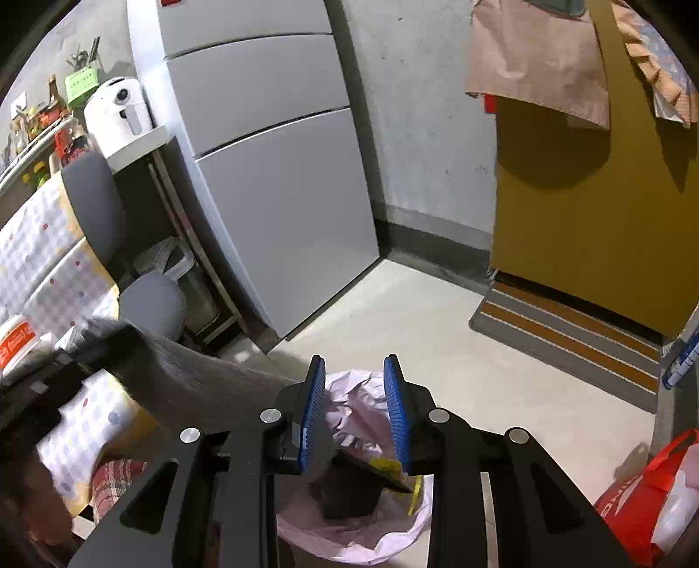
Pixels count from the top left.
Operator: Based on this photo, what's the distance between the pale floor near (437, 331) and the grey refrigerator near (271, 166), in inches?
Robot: 25.2 inches.
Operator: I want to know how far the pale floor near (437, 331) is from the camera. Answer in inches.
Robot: 29.9 inches.
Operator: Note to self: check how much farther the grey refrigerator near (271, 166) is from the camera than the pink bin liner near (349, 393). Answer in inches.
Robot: 8.0 inches.
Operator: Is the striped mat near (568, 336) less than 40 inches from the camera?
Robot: Yep.
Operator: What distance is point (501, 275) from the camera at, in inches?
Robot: 32.5 inches.
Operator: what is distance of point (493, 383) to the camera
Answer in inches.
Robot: 23.4 inches.
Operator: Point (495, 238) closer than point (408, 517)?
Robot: Nope.
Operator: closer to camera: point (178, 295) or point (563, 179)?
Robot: Point (178, 295).
